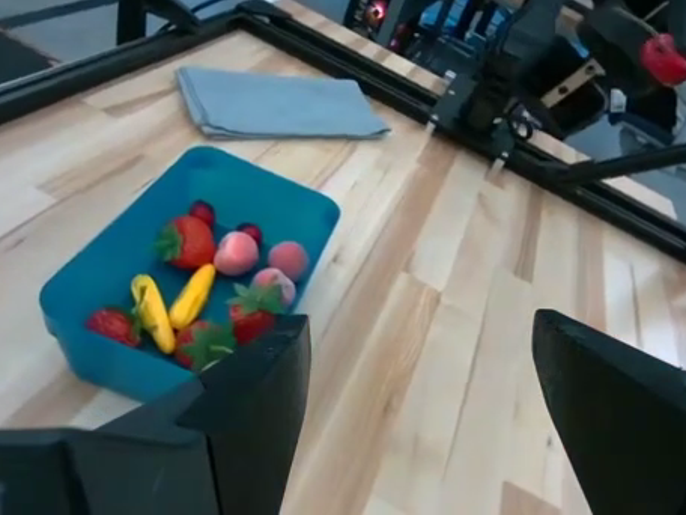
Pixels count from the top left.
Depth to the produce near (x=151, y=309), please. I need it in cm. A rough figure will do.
32 centimeters
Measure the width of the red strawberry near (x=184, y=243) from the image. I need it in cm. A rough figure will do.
4 centimeters
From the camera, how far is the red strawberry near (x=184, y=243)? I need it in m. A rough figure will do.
0.35 meters
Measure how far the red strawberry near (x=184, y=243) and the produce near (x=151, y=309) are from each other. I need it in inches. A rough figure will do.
2 inches
